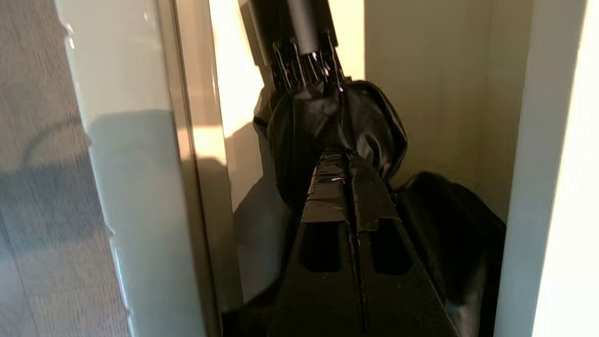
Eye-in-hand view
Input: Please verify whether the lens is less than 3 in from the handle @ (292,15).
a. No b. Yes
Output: a
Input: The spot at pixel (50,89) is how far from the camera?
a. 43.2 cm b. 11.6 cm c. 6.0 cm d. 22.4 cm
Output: a
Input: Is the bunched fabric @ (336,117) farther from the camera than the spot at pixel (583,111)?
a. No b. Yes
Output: b
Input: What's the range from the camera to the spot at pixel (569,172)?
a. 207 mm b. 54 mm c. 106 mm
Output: c
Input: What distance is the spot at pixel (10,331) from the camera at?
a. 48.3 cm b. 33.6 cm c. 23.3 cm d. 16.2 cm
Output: a
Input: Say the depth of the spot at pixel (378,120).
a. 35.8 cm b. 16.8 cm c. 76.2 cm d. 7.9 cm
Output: b
